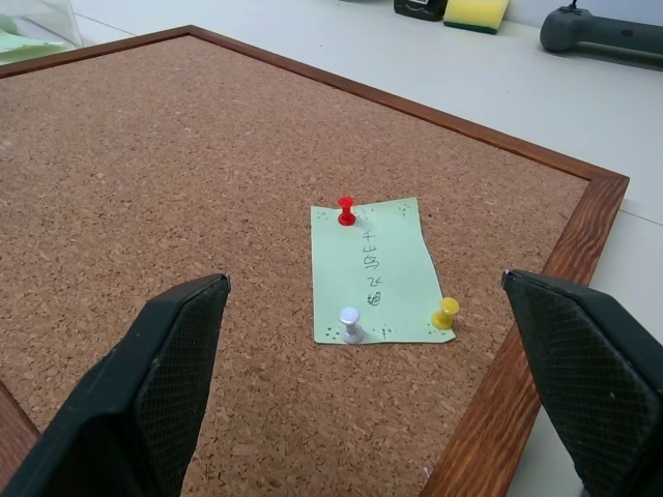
<question>how far the spot at pixel column 519, row 409 from the spot at pixel column 200, row 360
Measure in centimetres.</question>
<answer>Approximately 10.0cm</answer>
<question>Along the viewing direction, how far away is the spot at pixel column 586, row 458? Measure in centimetres.</question>
<answer>Approximately 7.1cm</answer>
<question>Compare the depth of the spot at pixel column 272, row 201 and the spot at pixel column 519, row 409; which is closer to the camera?</question>
<answer>The spot at pixel column 519, row 409</answer>
